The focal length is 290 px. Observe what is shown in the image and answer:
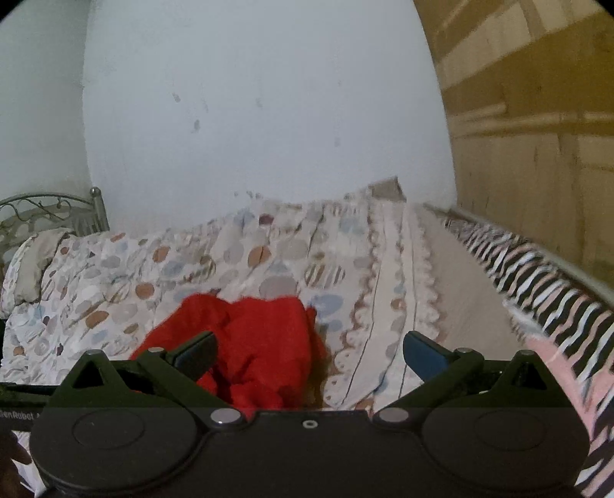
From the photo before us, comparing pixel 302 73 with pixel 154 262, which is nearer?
pixel 154 262

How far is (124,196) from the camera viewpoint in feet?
5.19

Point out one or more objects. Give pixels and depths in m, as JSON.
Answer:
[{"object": "striped cloth", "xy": [545, 284], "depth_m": 0.368}]

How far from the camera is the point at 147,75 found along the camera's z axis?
1.30m

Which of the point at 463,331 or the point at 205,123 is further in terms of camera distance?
the point at 205,123

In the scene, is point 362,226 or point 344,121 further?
point 344,121

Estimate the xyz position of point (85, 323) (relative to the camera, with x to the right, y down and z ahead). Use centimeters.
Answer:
(-51.5, 13.8, 49.4)

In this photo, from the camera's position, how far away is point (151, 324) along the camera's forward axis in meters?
0.48

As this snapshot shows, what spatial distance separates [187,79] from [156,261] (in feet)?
4.22

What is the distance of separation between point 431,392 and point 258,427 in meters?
0.04

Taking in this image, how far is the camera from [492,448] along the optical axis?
0.04m

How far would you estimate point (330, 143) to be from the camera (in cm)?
137.0

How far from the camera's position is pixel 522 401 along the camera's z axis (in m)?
0.05

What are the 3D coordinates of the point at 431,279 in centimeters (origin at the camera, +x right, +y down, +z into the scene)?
(19.7, 2.7, 44.2)

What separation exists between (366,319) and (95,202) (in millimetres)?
1988

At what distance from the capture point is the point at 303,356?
258 millimetres

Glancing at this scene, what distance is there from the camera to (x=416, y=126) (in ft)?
4.20

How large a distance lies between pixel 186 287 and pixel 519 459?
25.59 inches
